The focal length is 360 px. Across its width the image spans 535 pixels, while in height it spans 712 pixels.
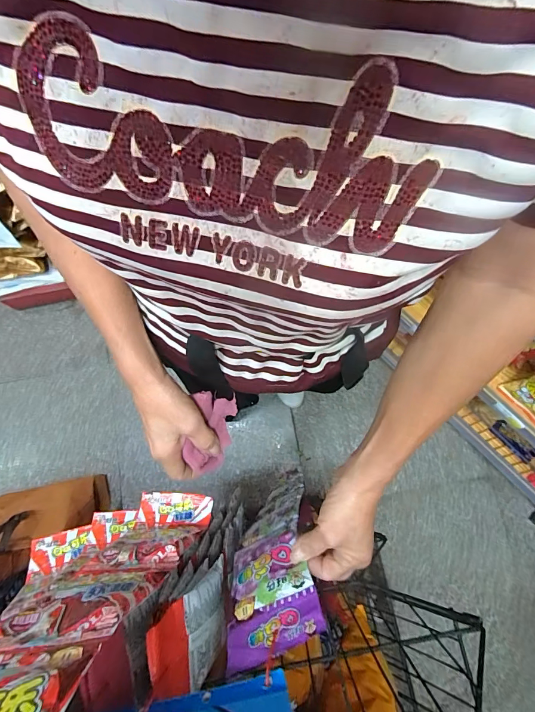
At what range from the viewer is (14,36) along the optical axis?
14.5cm

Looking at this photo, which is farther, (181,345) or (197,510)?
(197,510)

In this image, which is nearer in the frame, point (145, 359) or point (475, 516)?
point (145, 359)

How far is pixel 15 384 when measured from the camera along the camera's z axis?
4.153 feet

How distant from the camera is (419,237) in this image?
0.16m

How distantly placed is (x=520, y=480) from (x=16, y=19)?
4.506 feet

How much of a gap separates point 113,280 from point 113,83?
0.662 feet

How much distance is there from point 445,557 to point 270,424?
2.290 feet

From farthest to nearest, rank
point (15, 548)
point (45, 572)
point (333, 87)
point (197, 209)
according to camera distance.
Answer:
1. point (15, 548)
2. point (45, 572)
3. point (197, 209)
4. point (333, 87)

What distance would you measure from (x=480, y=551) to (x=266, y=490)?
28.10 inches

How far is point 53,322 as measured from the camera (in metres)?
1.29

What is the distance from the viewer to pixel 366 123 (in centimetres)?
14.5

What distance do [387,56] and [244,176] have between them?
7.2cm

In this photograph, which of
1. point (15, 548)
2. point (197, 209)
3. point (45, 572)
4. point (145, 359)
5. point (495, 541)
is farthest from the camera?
point (495, 541)

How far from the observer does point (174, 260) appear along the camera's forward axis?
0.20 metres

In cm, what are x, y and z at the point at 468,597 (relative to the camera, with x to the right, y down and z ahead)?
(62.5, 75.2, 111.0)

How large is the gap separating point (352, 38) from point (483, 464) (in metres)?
1.33

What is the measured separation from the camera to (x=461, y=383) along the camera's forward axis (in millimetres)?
282

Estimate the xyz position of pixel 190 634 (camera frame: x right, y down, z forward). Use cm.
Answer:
(-7.3, 26.2, 33.6)

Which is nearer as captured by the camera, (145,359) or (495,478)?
(145,359)

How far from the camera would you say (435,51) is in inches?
4.81

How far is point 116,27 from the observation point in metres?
0.14

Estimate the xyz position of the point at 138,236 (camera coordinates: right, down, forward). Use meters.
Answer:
(-0.071, -0.066, 0.196)
